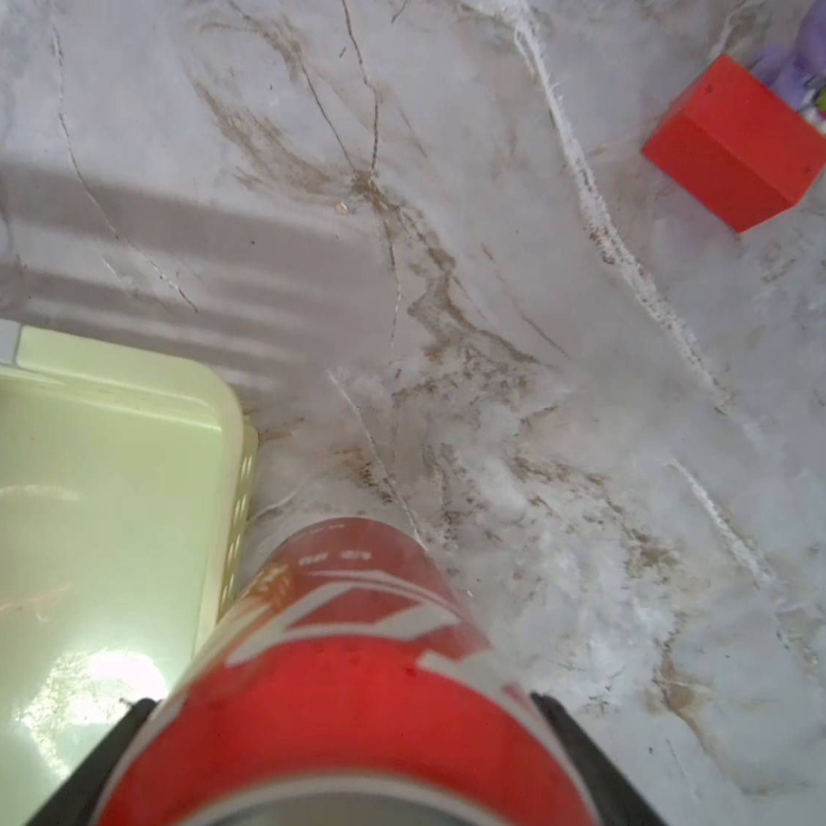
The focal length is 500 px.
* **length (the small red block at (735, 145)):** 6.0 cm
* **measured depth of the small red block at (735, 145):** 19.6 cm
